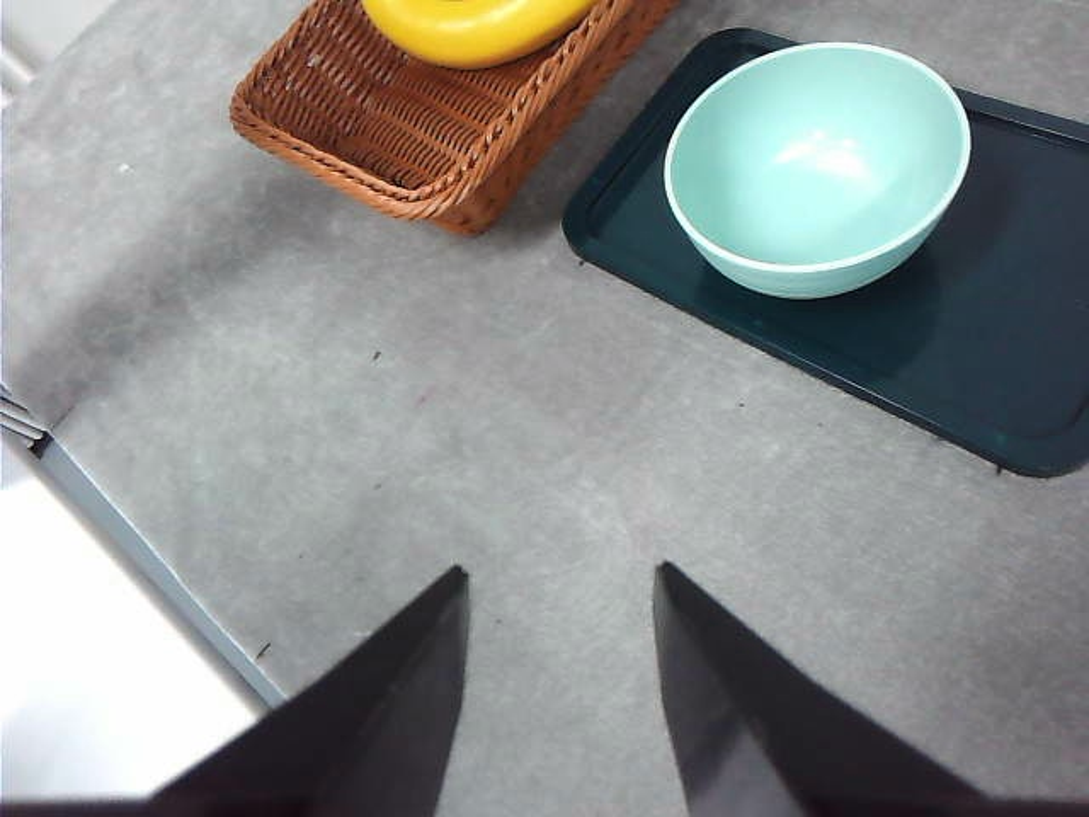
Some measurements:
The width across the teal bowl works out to 12cm.
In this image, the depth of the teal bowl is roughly 37cm.
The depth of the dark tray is 32cm.
